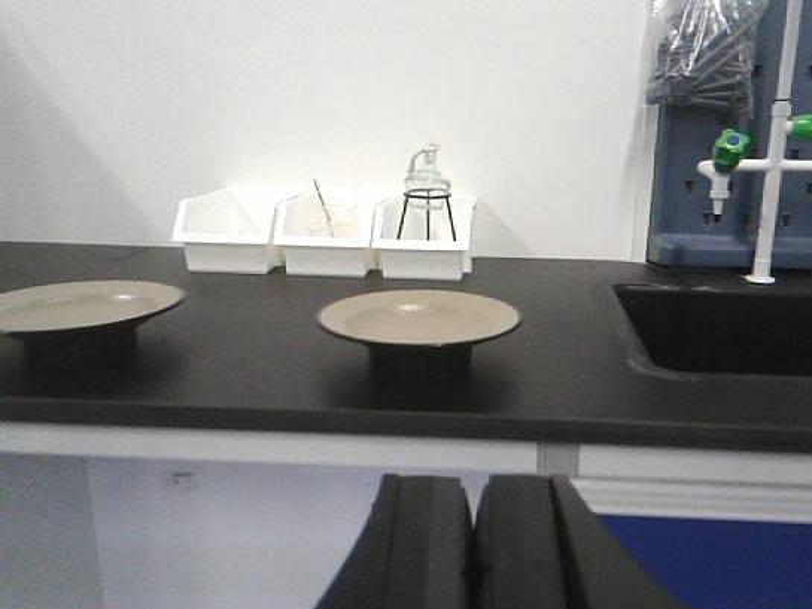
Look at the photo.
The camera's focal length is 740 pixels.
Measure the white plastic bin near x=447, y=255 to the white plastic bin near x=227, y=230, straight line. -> 44.0 centimeters
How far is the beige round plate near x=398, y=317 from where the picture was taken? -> 86.4 centimeters
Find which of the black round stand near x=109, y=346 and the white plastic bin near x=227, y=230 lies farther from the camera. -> The white plastic bin
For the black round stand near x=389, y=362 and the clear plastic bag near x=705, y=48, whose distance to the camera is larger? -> The clear plastic bag
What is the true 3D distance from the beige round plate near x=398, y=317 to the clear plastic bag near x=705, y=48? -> 72.0 centimeters
